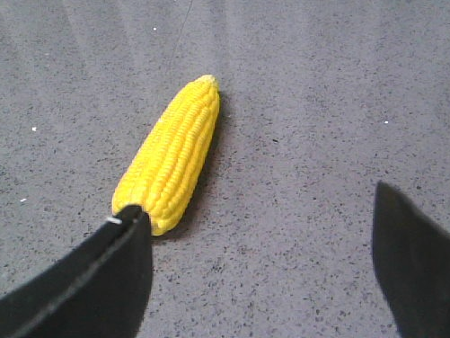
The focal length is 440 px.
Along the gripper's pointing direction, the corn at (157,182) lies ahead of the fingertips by 7 inches.
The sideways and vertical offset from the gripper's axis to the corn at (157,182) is 3 inches left and 3 inches down.
